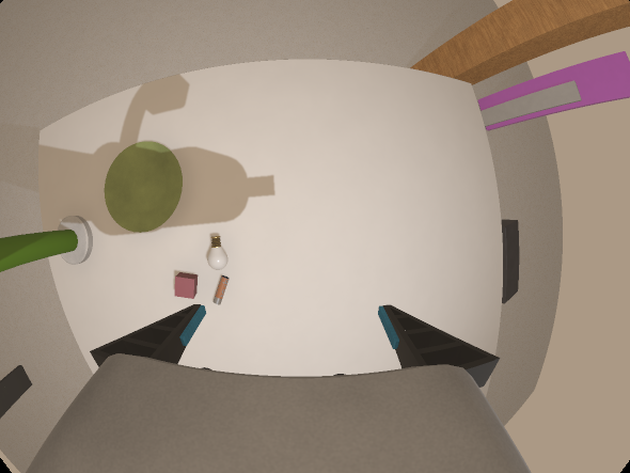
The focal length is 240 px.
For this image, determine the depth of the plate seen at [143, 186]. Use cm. 33.5 centimetres, roughly.
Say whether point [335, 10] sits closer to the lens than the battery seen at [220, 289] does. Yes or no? No.
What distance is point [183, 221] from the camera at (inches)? Approximately 14.4 inches.
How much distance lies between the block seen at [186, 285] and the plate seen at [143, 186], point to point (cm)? Straight line: 18.5 centimetres.
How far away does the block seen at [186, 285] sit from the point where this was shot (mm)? Roughly 344 millimetres.
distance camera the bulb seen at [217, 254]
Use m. The depth is 0.359 metres.
